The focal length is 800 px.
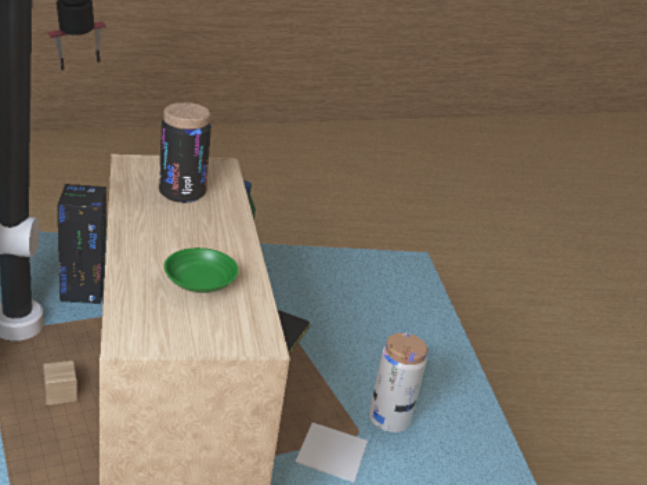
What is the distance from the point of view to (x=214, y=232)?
40.86 inches

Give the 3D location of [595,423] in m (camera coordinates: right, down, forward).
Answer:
(0.742, 0.500, 2.311)

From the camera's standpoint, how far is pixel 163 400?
32.75 inches

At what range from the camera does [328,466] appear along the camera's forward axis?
1.12m

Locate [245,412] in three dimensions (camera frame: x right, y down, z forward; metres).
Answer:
(-0.086, 0.185, 0.864)

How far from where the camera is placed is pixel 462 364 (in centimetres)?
137.3

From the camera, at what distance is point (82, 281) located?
1.33 m

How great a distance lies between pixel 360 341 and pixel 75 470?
53.7 cm

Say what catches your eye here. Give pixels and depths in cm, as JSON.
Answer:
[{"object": "bowl", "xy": [201, 270], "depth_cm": 95.0}, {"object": "box", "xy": [82, 243], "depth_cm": 129.3}, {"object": "jar", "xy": [398, 382], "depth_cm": 114.8}]

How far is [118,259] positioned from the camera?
95.1 cm

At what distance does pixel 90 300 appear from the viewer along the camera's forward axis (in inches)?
53.25

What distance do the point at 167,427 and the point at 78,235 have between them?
1.757ft

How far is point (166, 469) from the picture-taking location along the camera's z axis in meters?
0.89
